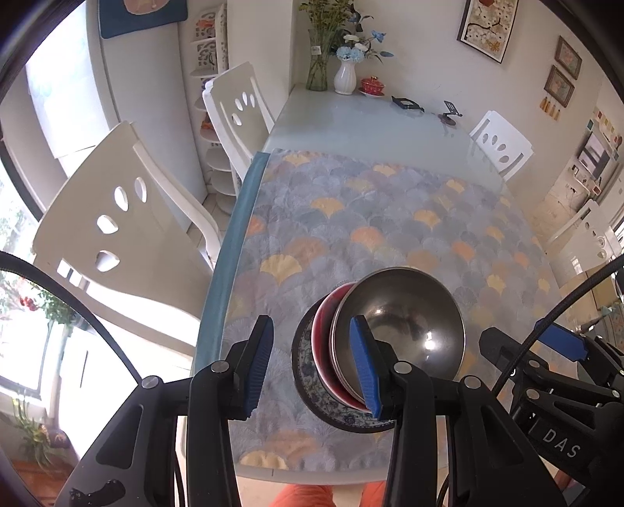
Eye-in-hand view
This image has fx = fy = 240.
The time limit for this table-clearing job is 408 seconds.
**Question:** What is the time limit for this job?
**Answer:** 408 seconds

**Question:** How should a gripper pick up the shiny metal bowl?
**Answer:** Pinch its rim gently and lift slowly so the items beneath it don't shift.

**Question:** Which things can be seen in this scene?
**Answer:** A table, white chairs, bowls, a plate, vases with flowers, framed pictures, a patterned tablecloth and black grippers.

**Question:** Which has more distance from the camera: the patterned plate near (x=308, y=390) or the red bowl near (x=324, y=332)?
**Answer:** patterned plate

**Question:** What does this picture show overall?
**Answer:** A wide-angle view of a dining table with stacked tableware on a patterned cloth, white chairs around it, and black gripper parts in the foreground.

